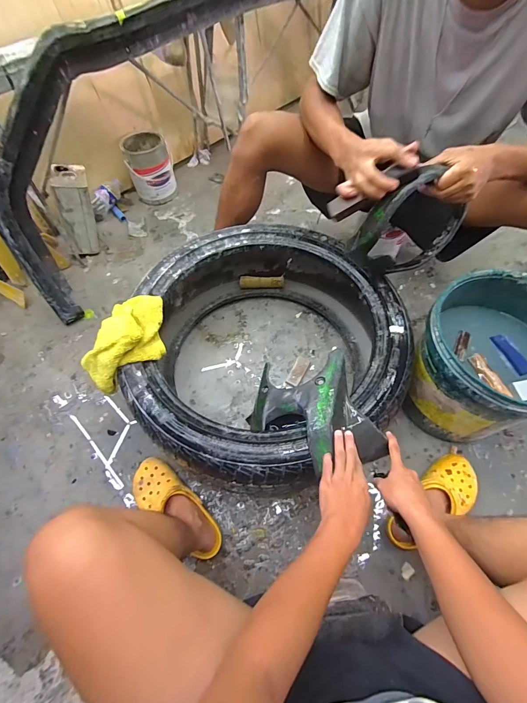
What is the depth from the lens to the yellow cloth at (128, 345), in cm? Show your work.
Opposite edges: (81, 365), (162, 304)
Real span parallel to the image plane ≈ 22.1 cm
Apparent span = √((162 − 81)² + (365 − 304)²) = 101 px
Focal length ≈ 330 px
Distance from the camera = focal length × real span ÷ apparent span = 330 × 22.1 ÷ 101 = 72.2 cm
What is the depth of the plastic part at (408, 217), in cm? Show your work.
Opposite edges: (441, 164), (382, 274)
Real span parallel to the image plane ≈ 26.1 cm
Apparent span = √((441 − 382)² + (274 − 164)²) = 125 px
Distance from the camera = focal length × real span ÷ apparent span = 330 × 26.1 ÷ 125 = 68.9 cm
